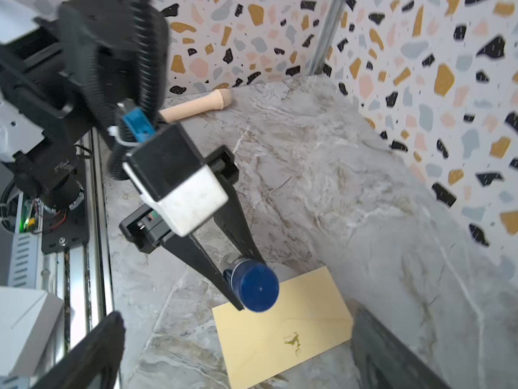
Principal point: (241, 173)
Quick one: the plain tan paper envelope relative to the gripper fingertips, in inches, axes x right, y up, z backward?
=> (1.9, -7.4, -12.0)
